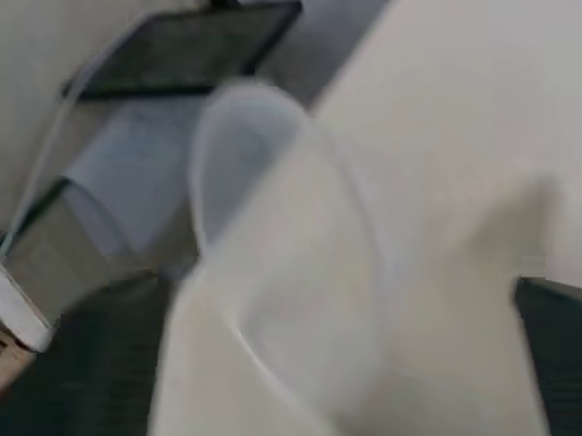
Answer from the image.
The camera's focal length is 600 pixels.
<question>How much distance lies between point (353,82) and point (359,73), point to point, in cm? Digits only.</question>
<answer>0.7</answer>
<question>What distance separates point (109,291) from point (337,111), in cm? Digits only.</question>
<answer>11.9</answer>
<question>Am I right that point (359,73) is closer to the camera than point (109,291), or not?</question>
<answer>no</answer>
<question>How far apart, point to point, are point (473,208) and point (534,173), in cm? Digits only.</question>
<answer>1.9</answer>
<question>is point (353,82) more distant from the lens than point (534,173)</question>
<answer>yes</answer>
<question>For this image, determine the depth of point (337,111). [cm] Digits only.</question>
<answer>19.0</answer>
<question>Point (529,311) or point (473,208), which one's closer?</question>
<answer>point (529,311)</answer>
